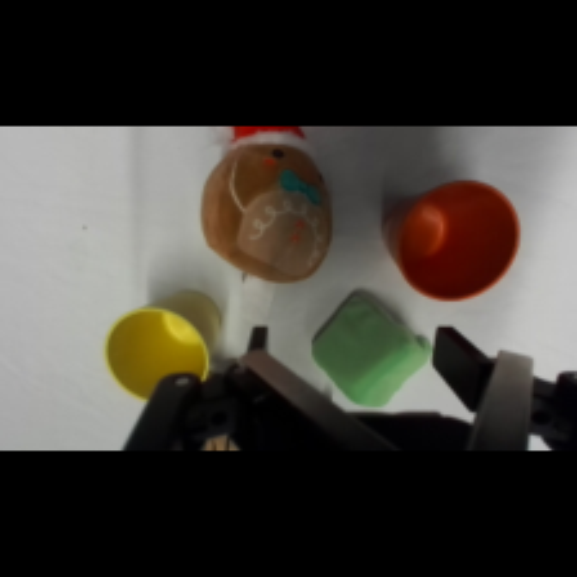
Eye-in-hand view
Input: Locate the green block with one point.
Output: (369,349)
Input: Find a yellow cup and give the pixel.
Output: (155,351)
